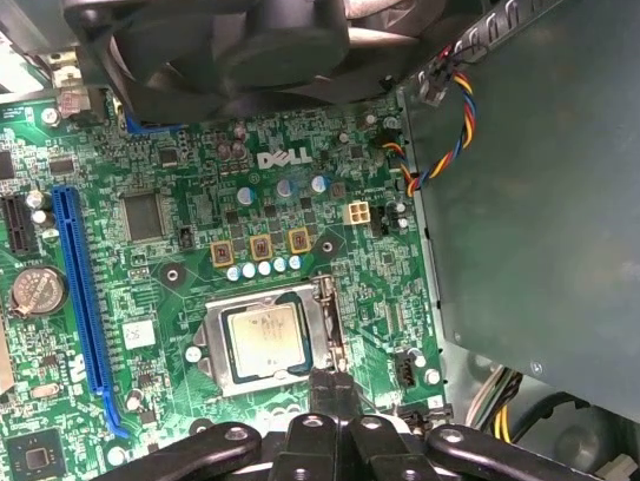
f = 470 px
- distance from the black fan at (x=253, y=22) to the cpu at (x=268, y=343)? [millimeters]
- roughly 148 millimeters
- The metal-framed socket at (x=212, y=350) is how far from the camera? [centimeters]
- It's about 21.7 centimeters away.
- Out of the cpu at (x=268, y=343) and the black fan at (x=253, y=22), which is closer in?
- That's the black fan.
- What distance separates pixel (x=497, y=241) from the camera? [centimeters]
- Approximately 19.5 centimeters.
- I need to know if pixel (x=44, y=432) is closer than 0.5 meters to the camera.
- yes
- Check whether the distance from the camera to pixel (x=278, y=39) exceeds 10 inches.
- no
